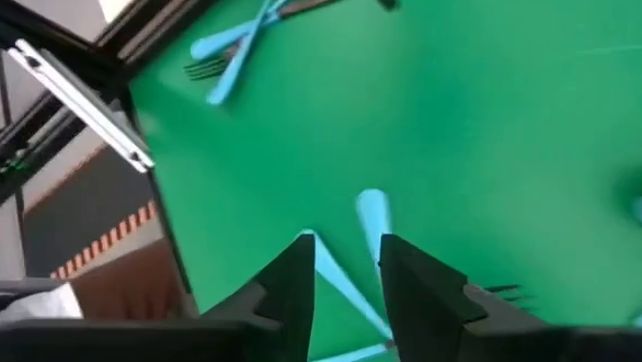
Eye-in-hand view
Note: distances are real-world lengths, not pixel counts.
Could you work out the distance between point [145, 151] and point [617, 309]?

Around 39.5 centimetres, point to point.

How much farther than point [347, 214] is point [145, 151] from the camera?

9.4 centimetres more distance.

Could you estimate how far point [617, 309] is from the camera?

It's 19.4 centimetres away.

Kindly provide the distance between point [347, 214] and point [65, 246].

Roughly 185.0 centimetres in a straight line.

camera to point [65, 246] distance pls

About 162.5 centimetres from the camera.

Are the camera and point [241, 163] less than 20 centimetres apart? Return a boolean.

False

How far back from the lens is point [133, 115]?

38.6 centimetres or so.

